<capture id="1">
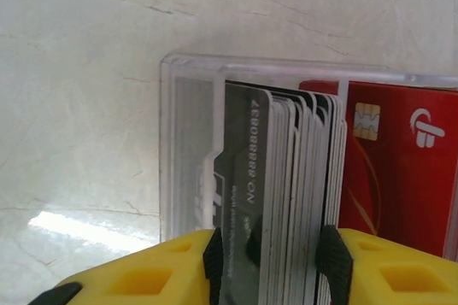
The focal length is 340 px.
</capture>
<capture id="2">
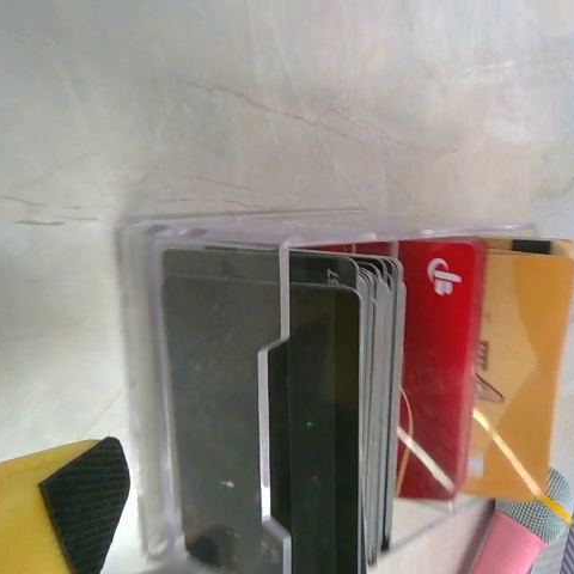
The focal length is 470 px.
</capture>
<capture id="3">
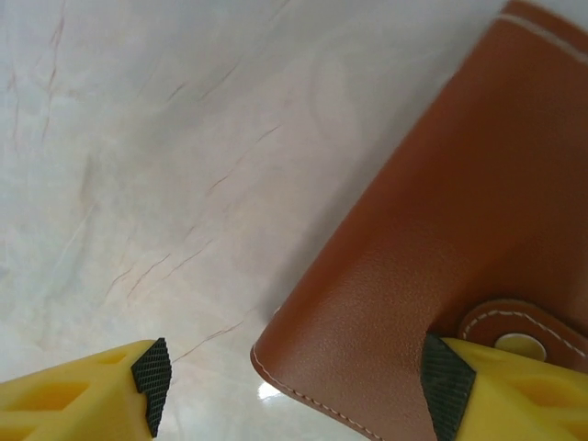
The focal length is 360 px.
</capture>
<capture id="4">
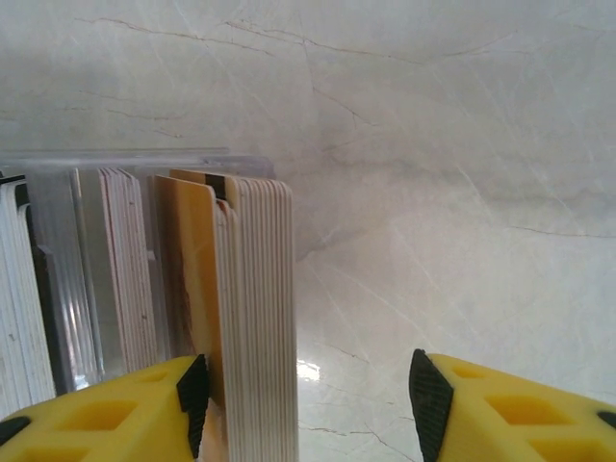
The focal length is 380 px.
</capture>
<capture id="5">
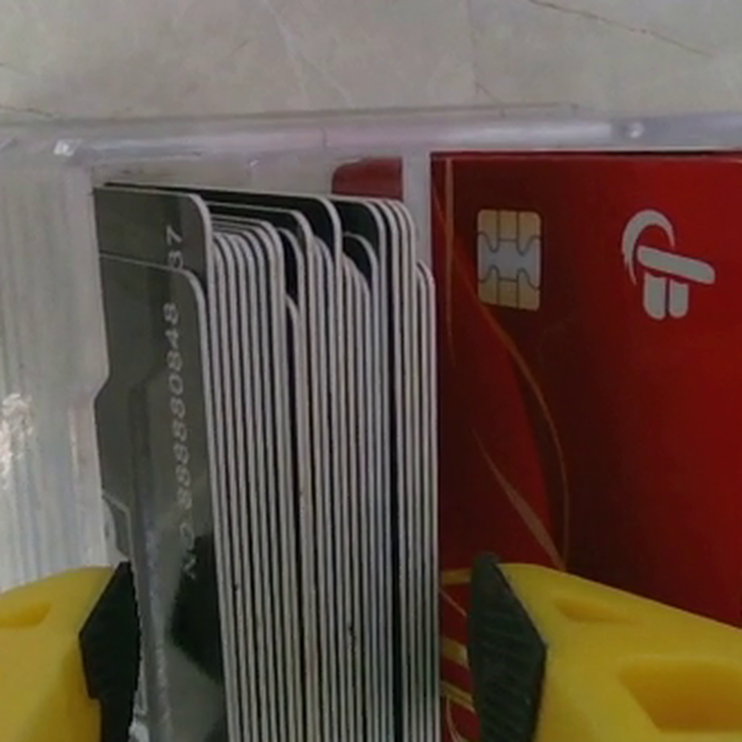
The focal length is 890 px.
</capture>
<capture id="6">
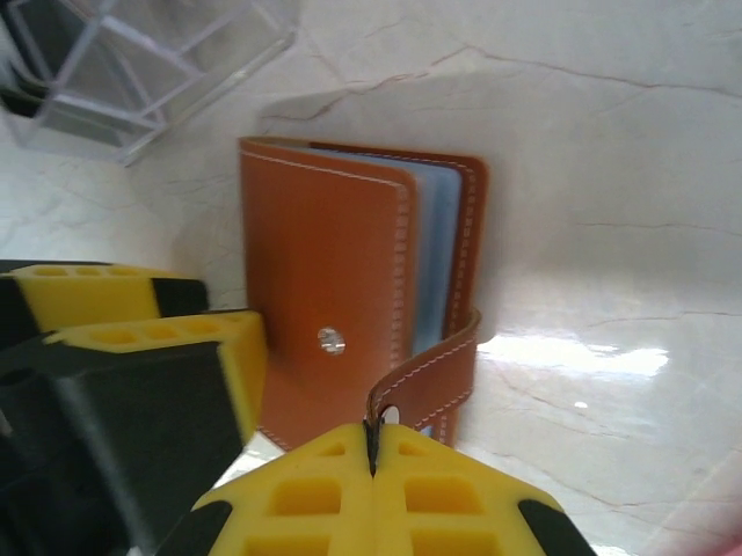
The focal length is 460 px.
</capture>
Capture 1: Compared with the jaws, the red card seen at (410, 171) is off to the right.
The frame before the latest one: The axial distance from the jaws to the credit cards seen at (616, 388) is 9 mm.
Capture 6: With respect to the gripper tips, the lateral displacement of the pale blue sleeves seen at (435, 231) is 16 mm right.
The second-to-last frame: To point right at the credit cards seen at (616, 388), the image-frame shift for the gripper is up.
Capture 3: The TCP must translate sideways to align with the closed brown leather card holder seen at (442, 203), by 33 mm right.
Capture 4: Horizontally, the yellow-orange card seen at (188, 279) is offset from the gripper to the left.
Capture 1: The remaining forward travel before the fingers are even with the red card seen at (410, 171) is 11 mm.
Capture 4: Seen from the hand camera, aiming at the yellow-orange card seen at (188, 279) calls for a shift up.
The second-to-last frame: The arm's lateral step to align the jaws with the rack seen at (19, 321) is 42 mm left.
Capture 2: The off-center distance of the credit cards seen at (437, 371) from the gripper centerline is 26 mm right.
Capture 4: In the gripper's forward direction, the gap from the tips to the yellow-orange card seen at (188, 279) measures 8 mm.
